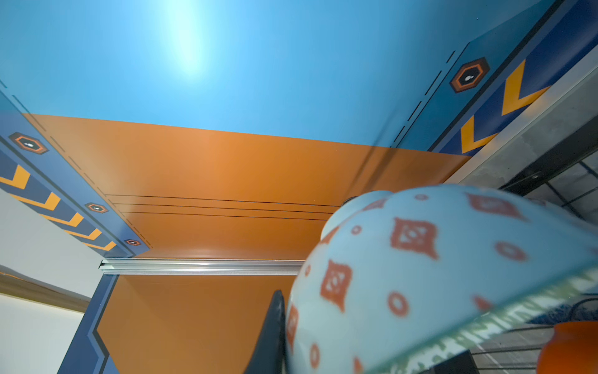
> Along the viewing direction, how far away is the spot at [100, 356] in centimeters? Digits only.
63.0
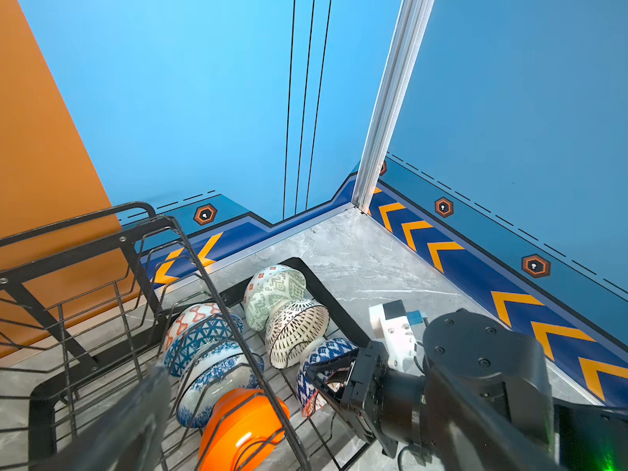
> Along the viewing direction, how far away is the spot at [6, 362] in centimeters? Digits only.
39.2
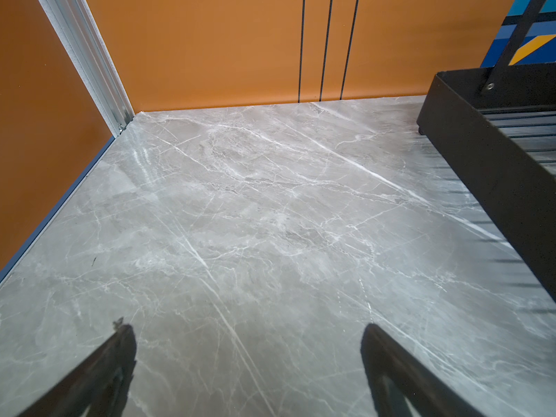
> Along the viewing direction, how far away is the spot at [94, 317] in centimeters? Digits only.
16.8
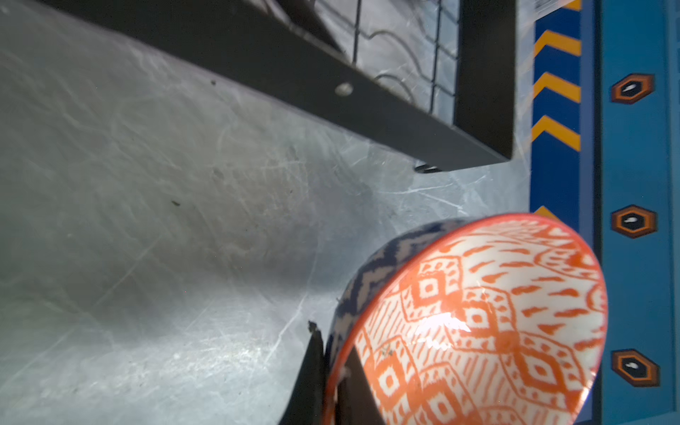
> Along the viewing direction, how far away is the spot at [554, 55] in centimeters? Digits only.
46.2
